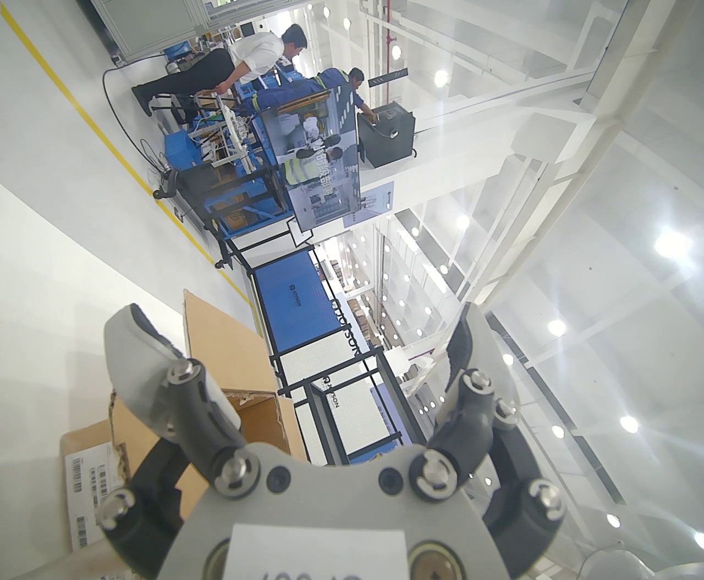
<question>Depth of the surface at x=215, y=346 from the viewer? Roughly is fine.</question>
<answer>1 ft</answer>
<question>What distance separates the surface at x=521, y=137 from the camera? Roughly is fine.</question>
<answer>14 ft</answer>
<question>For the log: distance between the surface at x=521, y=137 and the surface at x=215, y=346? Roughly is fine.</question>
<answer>19 ft</answer>
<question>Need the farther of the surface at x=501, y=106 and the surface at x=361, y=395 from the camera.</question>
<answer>the surface at x=501, y=106</answer>
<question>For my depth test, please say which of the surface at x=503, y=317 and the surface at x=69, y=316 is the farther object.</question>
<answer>the surface at x=503, y=317</answer>
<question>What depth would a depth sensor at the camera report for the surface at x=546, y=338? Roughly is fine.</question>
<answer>25 ft</answer>
